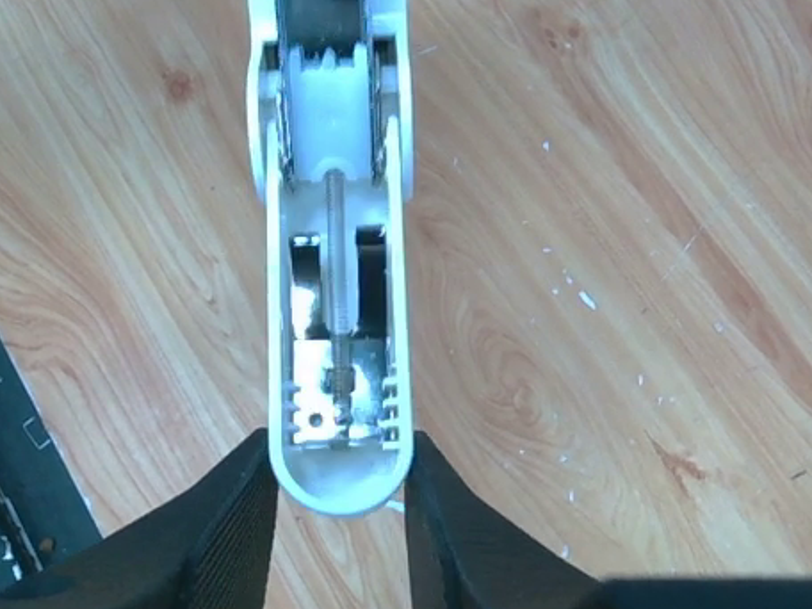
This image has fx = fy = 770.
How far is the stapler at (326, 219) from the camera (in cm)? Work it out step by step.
True span ≈ 2.3 cm
Edge pixels: (268, 221), (403, 217)
Span in the image = √((403 − 268)² + (221 − 217)²) = 135 px
Distance from the camera = focal length × true span ÷ span in the image = 770 × 2.3 ÷ 135 = 13.1 cm
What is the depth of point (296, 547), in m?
0.29
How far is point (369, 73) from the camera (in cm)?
12.9
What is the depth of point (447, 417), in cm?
30.1
